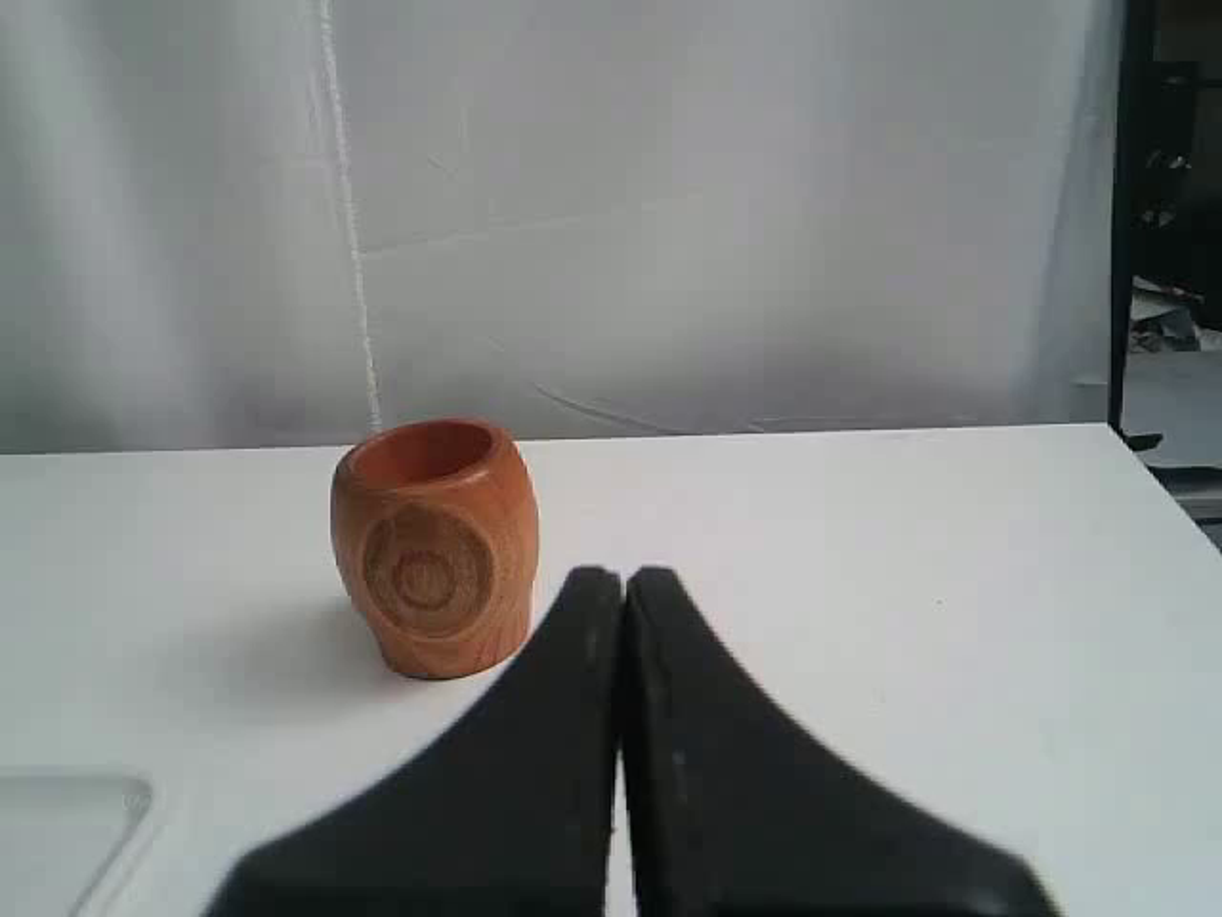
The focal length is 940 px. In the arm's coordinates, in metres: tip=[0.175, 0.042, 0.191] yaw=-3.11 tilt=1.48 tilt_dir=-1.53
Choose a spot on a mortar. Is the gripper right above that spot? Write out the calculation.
Mortar: pixel (434, 547)
Going straight down, the gripper lands: below the image
Gap right in the image ≈ -0.096 m
Gap up in the image ≈ 0.287 m
Image right, in the arm's axes = (cos(yaw), sin(yaw)) = (cos(-3.11), sin(-3.11)) = (-1.000, -0.032)
Image up, in the arm's axes = (-sin(yaw), cos(yaw)) = (0.032, -1.000)
Move = gap right · image right + gap up · image up = -0.096 · (-1.000, -0.032) + 0.287 · (0.032, -1.000) = (0.105, -0.284) m
Target = tip + move = (0.175, 0.042) + (0.105, -0.284) = (0.280, -0.242) m
Length of the move = √(0.105² + (-0.284)²) = 0.303 m
Lined up (within 0.02 m)? 0.303 ≥ 0.02, so no
